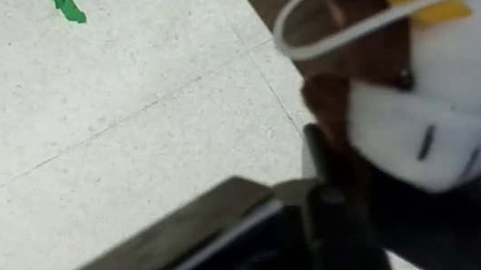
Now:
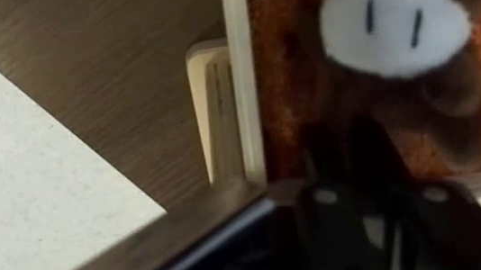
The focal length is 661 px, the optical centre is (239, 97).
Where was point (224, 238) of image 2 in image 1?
on the gripper
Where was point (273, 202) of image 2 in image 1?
on the gripper
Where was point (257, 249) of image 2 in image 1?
on the gripper
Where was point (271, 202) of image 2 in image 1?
on the gripper
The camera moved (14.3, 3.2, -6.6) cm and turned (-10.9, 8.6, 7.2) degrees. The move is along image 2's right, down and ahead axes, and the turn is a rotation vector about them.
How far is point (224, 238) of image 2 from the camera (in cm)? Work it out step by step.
Match in image 1: it moves with the camera, so can't triangulate
Estimated depth ≈ 11.7 cm
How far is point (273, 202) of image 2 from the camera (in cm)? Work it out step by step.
Match in image 1: it moves with the camera, so can't triangulate
Estimated depth ≈ 12.6 cm
